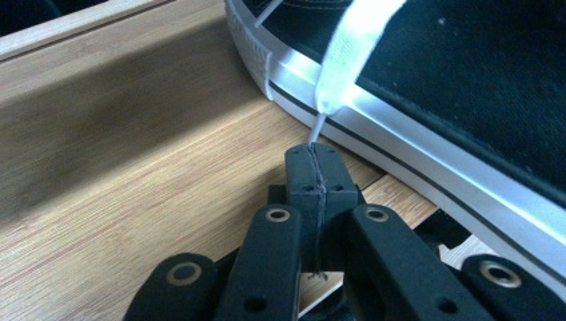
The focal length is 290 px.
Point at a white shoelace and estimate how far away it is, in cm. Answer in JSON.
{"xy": [347, 55], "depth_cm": 10.4}
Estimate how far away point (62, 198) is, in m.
0.116
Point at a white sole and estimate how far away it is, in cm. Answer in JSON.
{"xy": [415, 153], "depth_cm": 10.1}
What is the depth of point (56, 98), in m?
0.151
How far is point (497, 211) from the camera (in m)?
0.090
